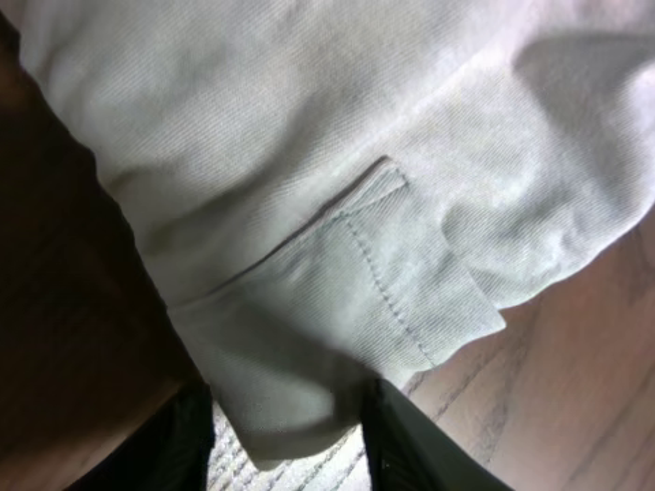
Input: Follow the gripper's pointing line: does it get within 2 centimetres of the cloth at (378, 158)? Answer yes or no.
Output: no
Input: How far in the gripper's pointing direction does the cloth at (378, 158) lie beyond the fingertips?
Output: 8 millimetres
